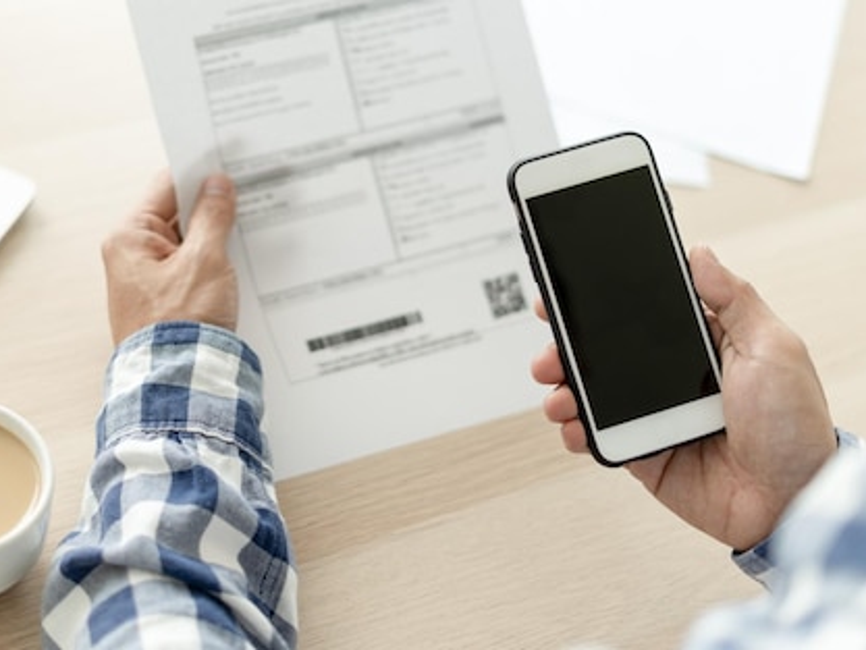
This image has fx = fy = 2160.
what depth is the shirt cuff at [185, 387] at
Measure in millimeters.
986 millimeters
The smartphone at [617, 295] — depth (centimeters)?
99.3 centimeters
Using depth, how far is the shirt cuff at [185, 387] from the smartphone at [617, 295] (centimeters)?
20.3 centimeters
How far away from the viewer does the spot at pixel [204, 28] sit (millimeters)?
1053 millimeters
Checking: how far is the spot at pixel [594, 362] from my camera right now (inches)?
39.1 inches
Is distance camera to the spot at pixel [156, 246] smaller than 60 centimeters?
no
